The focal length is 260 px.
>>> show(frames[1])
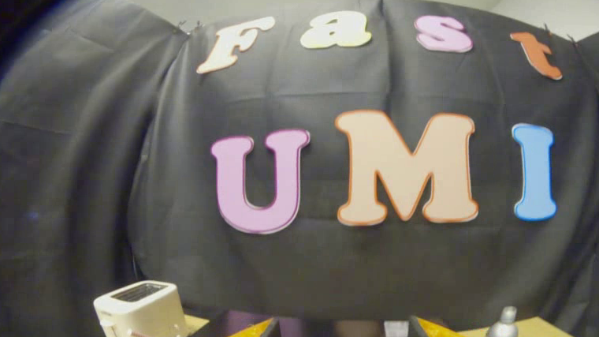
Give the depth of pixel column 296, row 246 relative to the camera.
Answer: about 60.5 cm
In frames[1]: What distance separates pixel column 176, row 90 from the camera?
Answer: about 86.2 cm
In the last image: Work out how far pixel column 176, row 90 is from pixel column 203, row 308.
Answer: about 86.8 cm
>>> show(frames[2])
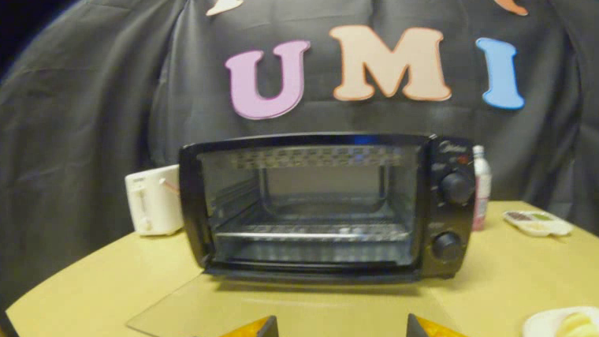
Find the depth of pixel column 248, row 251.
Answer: about 32.7 cm
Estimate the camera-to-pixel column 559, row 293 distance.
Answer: about 16.8 cm
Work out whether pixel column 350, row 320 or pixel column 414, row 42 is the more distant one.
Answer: pixel column 414, row 42
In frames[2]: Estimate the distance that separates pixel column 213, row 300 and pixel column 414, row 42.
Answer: about 87.6 cm
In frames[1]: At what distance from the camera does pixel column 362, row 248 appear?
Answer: about 55.8 cm
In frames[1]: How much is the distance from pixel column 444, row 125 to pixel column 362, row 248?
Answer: about 40.6 cm
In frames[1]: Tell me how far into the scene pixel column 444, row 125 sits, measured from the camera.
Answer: about 56.3 cm
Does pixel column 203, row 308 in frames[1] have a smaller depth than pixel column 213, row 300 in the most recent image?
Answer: no
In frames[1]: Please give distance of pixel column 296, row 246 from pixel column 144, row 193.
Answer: about 57.1 cm
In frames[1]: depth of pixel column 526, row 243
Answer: about 45.1 cm
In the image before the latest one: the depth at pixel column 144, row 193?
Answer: about 77.0 cm
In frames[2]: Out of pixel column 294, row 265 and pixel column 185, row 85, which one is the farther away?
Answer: pixel column 185, row 85
